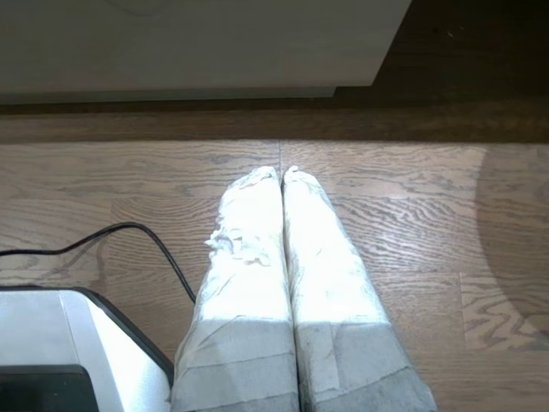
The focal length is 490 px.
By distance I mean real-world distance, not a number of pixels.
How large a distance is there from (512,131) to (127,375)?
30.62 inches

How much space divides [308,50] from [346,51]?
0.181ft

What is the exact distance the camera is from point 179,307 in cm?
83.1

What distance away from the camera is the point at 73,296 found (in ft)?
1.89

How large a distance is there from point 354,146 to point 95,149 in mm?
479

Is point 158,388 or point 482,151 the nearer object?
point 158,388

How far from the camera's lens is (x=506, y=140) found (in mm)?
919

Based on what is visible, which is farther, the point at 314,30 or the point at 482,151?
the point at 482,151

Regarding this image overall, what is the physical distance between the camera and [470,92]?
940 mm

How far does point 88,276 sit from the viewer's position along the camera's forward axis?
83.8 cm

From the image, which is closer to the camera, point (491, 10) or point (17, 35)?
point (17, 35)

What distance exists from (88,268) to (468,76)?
78.3 cm

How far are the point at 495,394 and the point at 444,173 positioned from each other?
1.243 feet

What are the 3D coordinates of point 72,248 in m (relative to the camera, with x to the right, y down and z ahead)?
(-0.364, 0.076, 0.849)

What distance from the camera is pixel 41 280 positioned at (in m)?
0.83

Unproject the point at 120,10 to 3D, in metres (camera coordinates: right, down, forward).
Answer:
(-0.196, -0.248, 0.607)

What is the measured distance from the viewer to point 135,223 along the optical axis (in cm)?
86.4

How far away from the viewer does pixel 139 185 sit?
88.0 cm

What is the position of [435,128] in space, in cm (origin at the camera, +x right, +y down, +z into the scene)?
(28.8, -14.2, 92.1)

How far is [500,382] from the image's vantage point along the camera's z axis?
2.686 ft

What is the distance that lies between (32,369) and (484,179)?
0.78m
